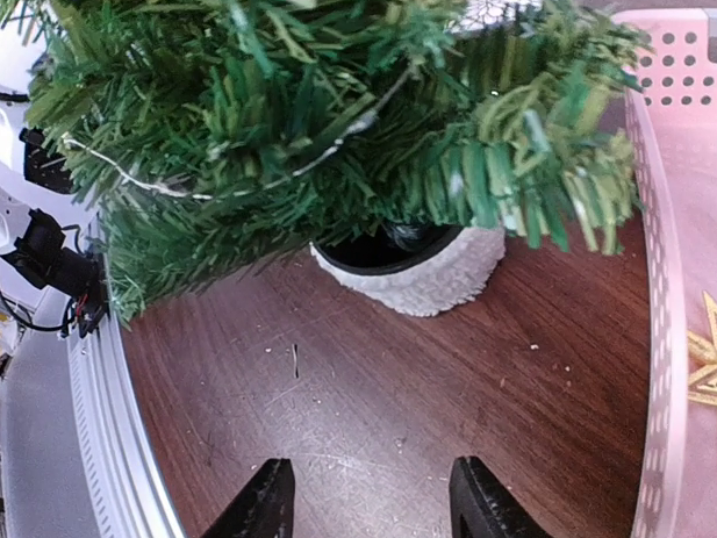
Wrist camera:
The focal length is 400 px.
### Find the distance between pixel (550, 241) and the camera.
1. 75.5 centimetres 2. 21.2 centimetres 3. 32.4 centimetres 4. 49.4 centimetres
2.

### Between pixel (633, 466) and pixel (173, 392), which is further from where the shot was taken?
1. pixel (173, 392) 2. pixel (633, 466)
1.

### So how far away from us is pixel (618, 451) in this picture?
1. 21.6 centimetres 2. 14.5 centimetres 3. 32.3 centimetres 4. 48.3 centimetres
2.

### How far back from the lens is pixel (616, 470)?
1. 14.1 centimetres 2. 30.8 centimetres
1.

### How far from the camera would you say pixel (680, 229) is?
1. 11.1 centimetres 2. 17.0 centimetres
2.

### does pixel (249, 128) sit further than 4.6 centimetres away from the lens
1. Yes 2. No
1.

